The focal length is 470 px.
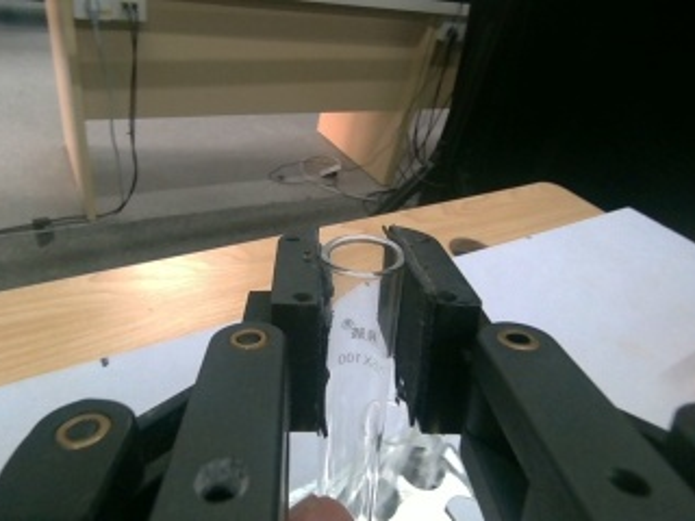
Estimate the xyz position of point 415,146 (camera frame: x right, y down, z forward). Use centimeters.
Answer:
(26.9, -45.8, 192.5)

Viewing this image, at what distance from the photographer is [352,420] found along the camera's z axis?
0.328ft

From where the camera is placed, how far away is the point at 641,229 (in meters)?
0.554

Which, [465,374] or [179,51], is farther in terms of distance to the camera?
[179,51]

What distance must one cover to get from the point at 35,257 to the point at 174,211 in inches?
18.00

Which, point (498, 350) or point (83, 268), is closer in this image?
point (498, 350)

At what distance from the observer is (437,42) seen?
1714 mm

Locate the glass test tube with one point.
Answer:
(365, 359)

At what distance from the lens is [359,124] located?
207.5 cm

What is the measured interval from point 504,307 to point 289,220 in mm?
1346

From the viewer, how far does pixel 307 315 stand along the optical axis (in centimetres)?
8.2

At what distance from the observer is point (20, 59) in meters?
2.467

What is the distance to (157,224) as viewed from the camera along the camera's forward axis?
4.917 feet

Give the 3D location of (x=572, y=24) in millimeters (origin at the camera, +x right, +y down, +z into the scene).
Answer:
(569, -602, 1250)

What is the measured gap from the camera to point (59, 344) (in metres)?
0.287

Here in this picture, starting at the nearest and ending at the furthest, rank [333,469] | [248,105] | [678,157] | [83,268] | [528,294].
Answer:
[333,469] < [528,294] < [678,157] < [83,268] < [248,105]

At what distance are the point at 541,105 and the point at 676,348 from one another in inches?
44.49

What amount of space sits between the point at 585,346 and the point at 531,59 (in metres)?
1.208
